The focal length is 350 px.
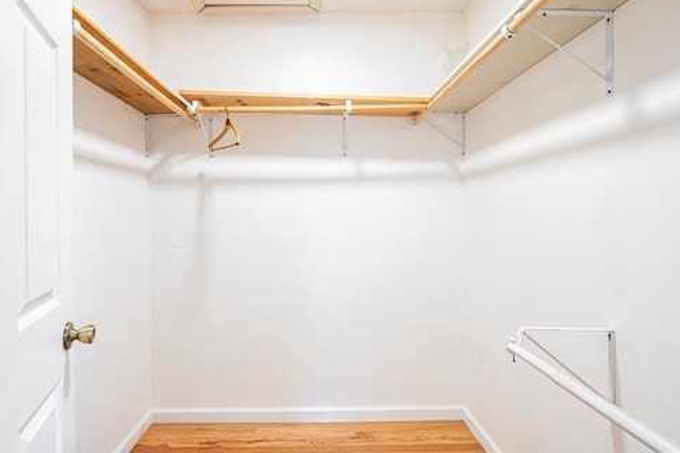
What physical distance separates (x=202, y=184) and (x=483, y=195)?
154cm

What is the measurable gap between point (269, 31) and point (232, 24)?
211 mm

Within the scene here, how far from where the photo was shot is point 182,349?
2.00m

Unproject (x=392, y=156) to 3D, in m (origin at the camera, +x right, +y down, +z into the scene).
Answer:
(0.30, -0.41, 2.06)

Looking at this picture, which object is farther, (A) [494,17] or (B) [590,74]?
(A) [494,17]

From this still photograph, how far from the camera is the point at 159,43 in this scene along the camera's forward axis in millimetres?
1911

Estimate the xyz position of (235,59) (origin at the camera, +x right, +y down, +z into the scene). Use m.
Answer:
(-0.61, -0.97, 1.95)

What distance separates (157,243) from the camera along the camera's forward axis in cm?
196

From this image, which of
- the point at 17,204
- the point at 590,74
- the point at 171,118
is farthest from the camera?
the point at 171,118

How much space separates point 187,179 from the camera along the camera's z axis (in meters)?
1.96

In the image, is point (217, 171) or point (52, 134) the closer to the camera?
point (52, 134)

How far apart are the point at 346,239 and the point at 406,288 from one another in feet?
1.47

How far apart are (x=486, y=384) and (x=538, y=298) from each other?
70 cm

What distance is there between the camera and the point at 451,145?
82.0 inches

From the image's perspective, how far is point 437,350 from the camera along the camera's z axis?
212 centimetres

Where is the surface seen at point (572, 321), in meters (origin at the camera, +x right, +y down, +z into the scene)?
(0.78, 0.32, 1.26)

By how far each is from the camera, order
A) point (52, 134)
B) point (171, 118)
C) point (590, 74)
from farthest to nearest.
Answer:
point (171, 118), point (590, 74), point (52, 134)

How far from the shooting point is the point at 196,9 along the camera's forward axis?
1859 millimetres

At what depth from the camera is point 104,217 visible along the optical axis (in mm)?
1524

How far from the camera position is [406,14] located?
2.01 meters

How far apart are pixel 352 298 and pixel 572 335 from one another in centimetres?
109

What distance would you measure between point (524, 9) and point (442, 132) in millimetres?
1025

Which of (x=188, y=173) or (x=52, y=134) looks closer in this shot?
(x=52, y=134)
